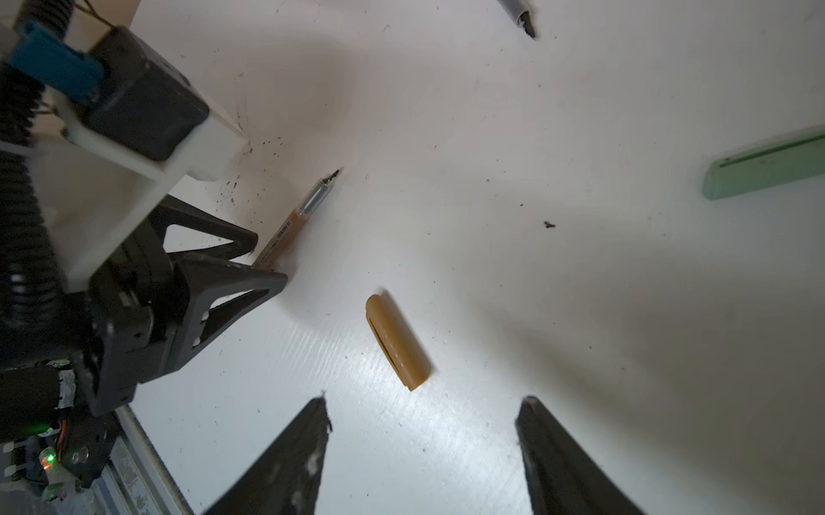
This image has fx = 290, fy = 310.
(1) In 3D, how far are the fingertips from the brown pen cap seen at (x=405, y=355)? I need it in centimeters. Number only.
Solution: 7.6
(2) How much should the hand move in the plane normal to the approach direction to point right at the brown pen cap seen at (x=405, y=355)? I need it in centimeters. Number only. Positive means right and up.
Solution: [-0.9, -3.9]
